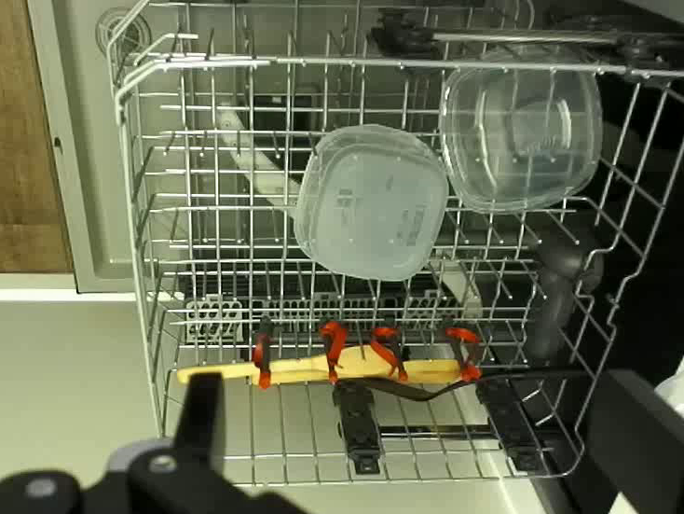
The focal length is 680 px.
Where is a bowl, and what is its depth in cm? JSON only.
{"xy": [375, 205], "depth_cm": 72.0}
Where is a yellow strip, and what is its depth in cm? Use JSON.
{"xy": [361, 361], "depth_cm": 92.2}
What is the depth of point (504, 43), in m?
0.64
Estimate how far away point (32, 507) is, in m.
0.10
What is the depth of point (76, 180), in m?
1.07
